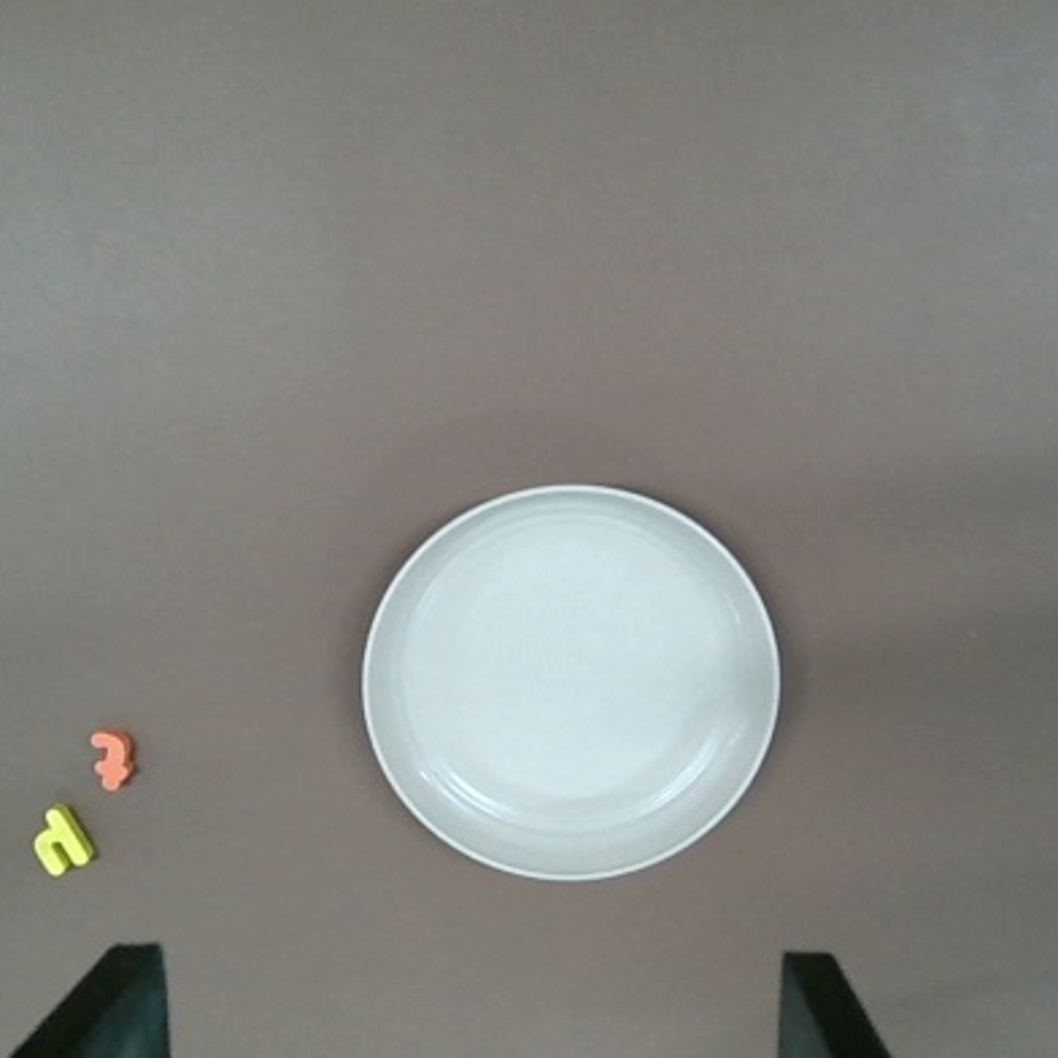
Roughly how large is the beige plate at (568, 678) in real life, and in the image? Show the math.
True size ≈ 20.0 cm
Edge pixels: (363, 684), (781, 684)
Size in pixels = 781 − 363 = 418 px
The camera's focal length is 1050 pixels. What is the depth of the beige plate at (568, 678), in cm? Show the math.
Distance = focal length × true size / size in pixels = 1050 × 20.0 / 418 = 50.2 cm
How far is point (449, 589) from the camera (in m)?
0.50
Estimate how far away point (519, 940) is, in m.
0.56
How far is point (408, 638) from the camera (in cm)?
50.5
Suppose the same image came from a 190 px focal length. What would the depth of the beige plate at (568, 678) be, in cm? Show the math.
Distance = focal length × true size / size in pixels = 190 × 20.0 / 418 = 9.1 cm
